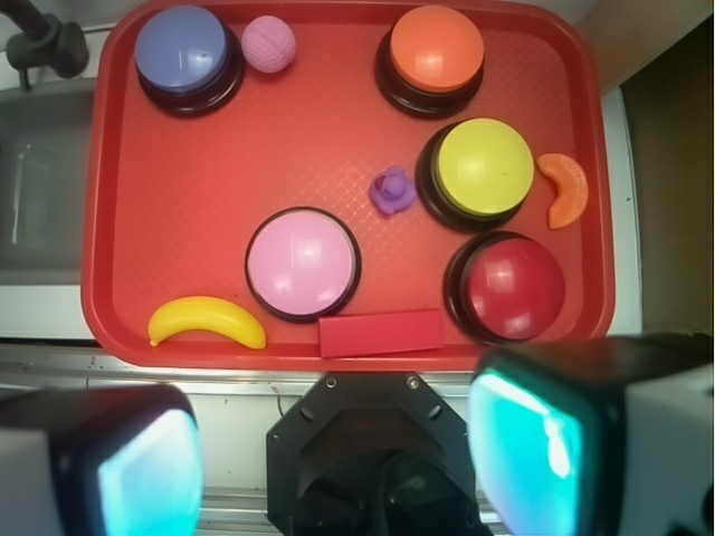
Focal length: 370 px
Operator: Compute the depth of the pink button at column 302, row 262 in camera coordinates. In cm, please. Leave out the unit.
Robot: 24.9
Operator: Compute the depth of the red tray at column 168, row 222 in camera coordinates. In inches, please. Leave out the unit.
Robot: 11.1
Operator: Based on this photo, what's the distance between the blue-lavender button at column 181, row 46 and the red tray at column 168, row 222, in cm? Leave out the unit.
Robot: 13.1
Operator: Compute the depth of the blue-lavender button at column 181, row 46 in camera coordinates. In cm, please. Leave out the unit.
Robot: 25.9
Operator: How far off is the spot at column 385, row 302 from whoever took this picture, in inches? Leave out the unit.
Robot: 11.1
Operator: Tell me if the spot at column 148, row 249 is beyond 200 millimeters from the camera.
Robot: yep
